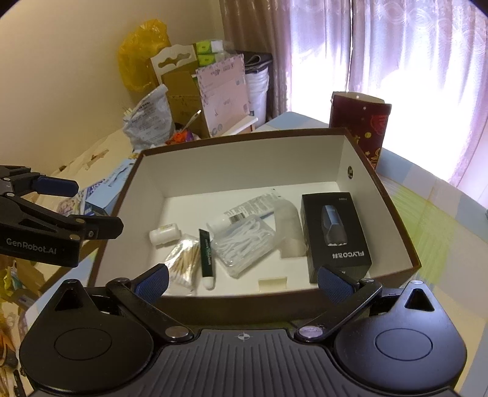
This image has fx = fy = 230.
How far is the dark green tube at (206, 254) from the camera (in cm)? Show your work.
Physical size ~ 8.5 cm
Opposite edges: (204, 230), (209, 289)
Size in pixels = sqrt((209 - 204)**2 + (289 - 230)**2) = 59 px
Distance = focal length * physical size / size in pixels = 230 * 8.5 / 59 = 33.1 cm
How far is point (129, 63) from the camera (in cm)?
106.5
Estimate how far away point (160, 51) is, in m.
1.051
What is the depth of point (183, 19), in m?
1.227
